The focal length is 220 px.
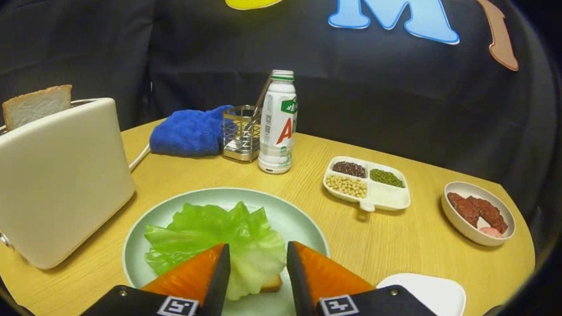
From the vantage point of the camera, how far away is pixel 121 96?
760 mm

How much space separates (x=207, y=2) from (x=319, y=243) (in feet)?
3.025

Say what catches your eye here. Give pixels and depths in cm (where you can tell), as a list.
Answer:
- toaster [53, 179]
- table [176, 179]: 34.6 cm
- bottle [277, 123]: 35.9 cm

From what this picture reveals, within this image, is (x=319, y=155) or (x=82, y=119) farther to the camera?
(x=319, y=155)

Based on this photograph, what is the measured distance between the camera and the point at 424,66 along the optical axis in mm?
411

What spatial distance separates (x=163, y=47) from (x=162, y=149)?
696 millimetres

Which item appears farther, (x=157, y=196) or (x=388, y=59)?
(x=388, y=59)

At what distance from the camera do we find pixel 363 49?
46.6 centimetres

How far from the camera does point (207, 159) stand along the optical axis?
432mm

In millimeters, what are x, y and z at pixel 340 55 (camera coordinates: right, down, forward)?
(163, -311, 500)

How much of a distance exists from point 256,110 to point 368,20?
0.414 meters

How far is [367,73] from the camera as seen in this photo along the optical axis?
490mm

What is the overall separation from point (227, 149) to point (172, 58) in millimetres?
658

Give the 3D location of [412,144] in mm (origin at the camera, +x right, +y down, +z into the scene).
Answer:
(362, -43, 513)

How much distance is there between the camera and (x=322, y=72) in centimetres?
54.0

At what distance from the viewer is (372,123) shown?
541 mm

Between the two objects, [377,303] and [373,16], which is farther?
[373,16]

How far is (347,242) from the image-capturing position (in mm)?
249
